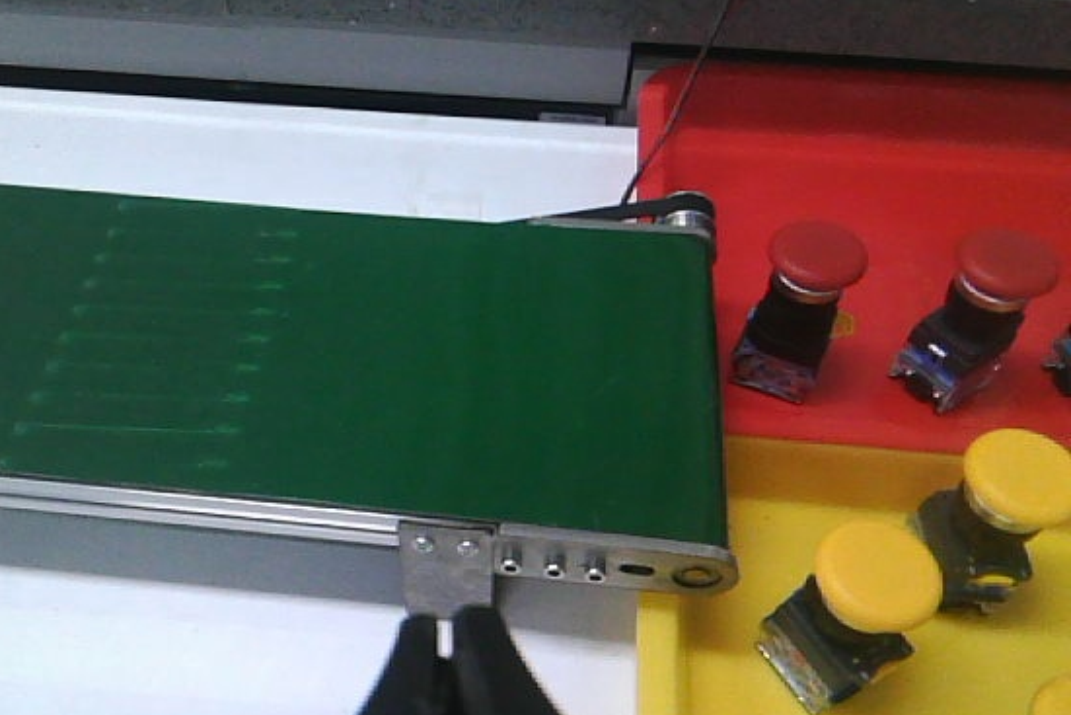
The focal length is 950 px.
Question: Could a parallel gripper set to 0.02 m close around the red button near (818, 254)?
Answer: No

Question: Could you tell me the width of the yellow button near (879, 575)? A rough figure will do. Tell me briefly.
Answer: Approximately 0.04 m.

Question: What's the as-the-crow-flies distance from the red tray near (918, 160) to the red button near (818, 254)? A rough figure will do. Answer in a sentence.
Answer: That's roughly 0.20 m.

